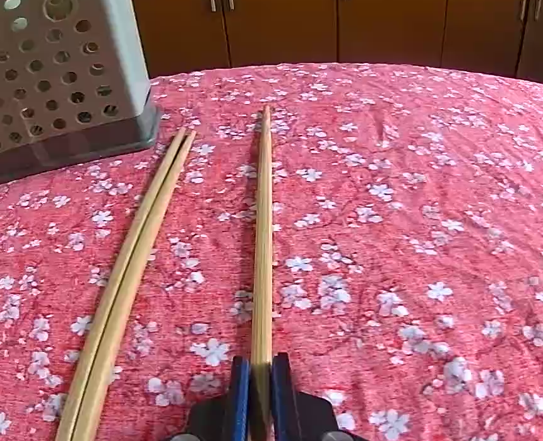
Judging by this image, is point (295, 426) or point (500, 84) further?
point (500, 84)

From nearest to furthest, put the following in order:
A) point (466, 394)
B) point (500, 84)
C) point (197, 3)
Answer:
point (466, 394)
point (500, 84)
point (197, 3)

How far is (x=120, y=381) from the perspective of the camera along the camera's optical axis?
0.402 ft

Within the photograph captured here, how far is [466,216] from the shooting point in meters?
0.176

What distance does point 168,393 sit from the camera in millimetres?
118

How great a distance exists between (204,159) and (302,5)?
1161mm

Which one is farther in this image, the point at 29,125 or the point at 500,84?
the point at 500,84

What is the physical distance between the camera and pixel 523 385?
4.31 inches

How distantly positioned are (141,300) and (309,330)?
0.068m

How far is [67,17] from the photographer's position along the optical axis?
16.7cm

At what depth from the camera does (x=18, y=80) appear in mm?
186

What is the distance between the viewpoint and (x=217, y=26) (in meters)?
1.176

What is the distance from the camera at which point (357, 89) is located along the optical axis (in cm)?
28.0

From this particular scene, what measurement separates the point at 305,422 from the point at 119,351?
81mm

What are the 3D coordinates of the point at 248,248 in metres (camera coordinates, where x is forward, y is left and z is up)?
(0.167, 0.010, -0.012)

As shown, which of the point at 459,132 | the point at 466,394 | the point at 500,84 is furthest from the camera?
the point at 500,84

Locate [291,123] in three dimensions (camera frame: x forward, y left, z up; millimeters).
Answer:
(244, -13, 62)

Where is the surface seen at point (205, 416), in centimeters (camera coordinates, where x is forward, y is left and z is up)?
(8.6, 1.6, -4.8)

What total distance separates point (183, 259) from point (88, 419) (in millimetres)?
78

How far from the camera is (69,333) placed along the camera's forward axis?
0.138 m

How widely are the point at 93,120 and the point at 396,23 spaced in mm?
1299

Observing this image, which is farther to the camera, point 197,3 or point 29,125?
point 197,3

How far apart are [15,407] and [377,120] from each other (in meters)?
0.254
